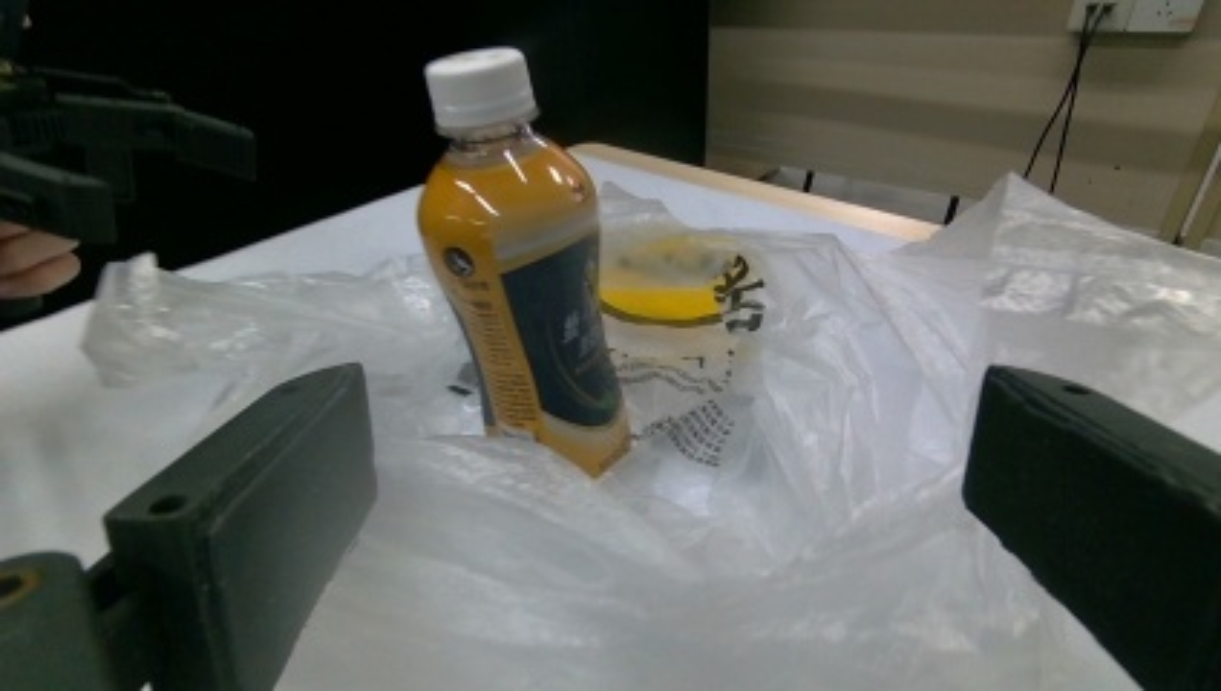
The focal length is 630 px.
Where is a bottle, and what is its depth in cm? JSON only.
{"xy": [528, 272], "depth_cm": 19.1}
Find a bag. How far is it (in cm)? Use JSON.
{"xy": [649, 574], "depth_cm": 21.6}
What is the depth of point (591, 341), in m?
0.222
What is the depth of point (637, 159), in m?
0.652
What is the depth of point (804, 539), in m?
0.223
